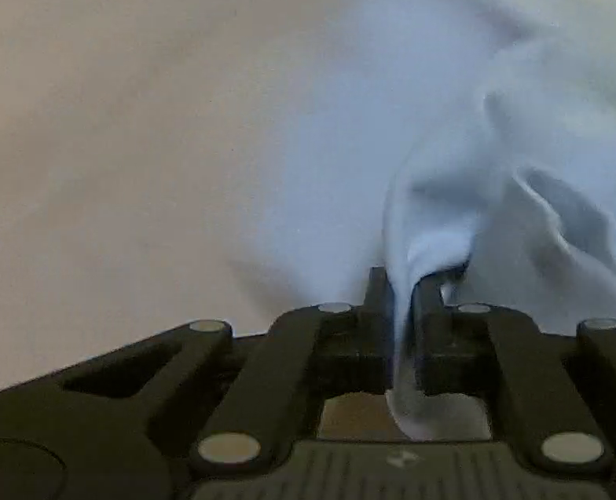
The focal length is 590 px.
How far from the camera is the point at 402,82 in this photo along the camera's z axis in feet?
0.857

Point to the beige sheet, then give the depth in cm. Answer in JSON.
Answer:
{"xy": [177, 109], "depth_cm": 27.6}

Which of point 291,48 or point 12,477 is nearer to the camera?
point 12,477

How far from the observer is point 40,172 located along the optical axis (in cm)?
27.9

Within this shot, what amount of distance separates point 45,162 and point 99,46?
6.7 cm

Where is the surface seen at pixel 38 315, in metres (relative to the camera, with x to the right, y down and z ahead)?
(-0.134, 0.037, 0.268)

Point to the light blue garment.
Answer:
(610, 78)

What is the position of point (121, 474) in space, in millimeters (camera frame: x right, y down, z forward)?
(-23, 28, 65)

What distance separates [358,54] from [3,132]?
0.197 metres

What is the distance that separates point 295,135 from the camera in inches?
10.55

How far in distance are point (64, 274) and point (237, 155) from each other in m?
0.104

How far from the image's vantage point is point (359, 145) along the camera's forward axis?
0.864ft

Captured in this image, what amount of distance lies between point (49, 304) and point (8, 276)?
0.029 meters

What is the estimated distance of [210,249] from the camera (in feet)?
0.871

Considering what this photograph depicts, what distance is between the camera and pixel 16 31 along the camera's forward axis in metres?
0.297

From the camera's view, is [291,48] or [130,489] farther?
[291,48]

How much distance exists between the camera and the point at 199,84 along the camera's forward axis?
27.6cm

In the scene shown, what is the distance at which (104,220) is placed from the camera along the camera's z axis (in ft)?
0.892

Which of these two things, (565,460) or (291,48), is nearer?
(565,460)
